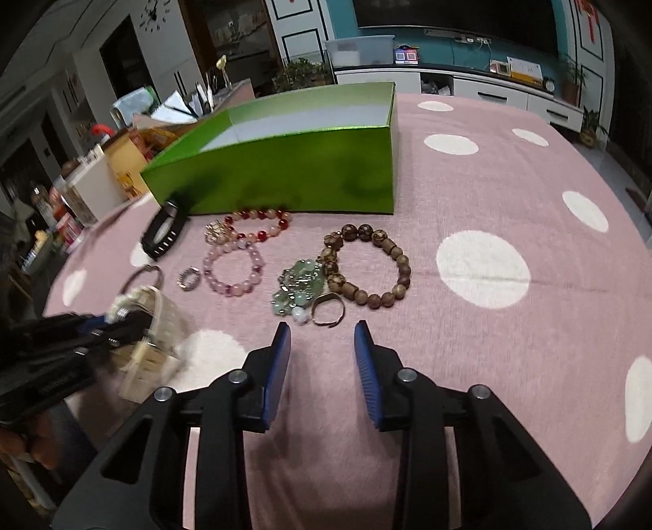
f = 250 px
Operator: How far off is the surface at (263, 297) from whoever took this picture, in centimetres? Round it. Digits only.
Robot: 16
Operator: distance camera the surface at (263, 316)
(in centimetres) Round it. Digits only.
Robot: 15
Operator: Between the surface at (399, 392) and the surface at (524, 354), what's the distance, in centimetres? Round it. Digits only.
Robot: 9
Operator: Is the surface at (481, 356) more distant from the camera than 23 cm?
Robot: No
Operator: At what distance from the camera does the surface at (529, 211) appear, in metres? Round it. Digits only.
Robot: 0.17
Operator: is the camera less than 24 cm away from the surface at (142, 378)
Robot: Yes
